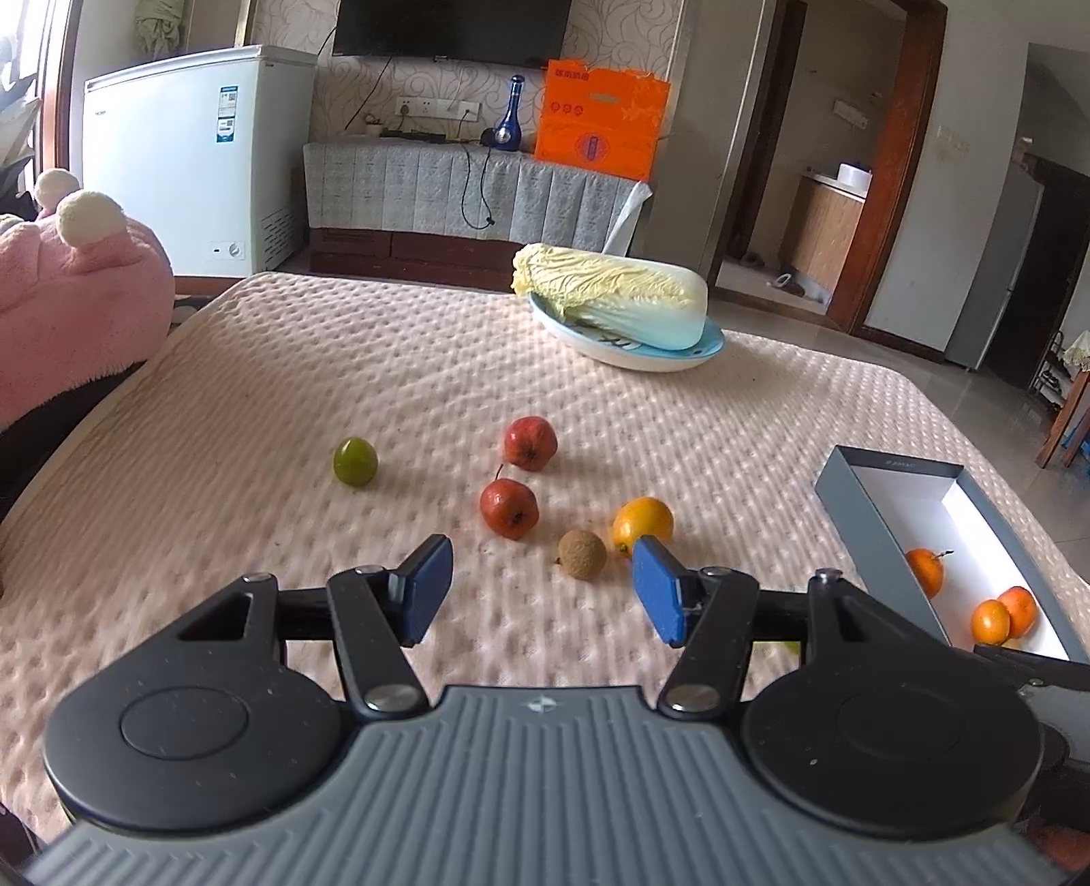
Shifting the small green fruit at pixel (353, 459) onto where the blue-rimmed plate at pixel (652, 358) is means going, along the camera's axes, 19.9 cm to the right, 7.7 cm up and 15.4 cm forward.
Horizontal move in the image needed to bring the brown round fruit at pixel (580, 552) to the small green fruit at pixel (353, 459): left.
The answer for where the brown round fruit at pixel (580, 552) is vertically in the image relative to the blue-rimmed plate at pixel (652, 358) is down.
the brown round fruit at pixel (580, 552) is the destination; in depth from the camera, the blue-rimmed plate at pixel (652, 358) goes closer
